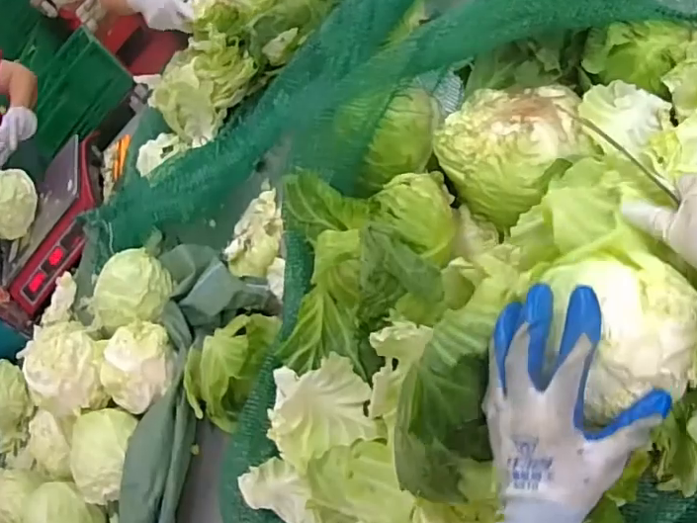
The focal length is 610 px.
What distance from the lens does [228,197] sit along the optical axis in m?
0.95

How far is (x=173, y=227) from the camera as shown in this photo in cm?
98.3

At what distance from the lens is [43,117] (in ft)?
7.57

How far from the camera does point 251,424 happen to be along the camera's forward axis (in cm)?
64.0

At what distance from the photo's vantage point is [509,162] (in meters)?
0.50

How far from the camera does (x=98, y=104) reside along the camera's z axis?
86.77 inches

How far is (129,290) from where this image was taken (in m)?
0.82

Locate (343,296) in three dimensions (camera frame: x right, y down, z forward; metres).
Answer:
(-0.005, 0.035, 0.630)

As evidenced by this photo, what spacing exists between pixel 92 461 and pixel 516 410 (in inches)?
22.95

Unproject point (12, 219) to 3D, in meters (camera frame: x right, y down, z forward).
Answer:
(-0.723, -0.069, 1.136)

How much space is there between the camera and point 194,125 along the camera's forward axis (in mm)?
1068

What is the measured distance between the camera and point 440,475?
43.6cm

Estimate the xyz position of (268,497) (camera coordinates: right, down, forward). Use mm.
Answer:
(-96, 239, 594)

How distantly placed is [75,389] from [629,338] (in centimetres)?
70.0
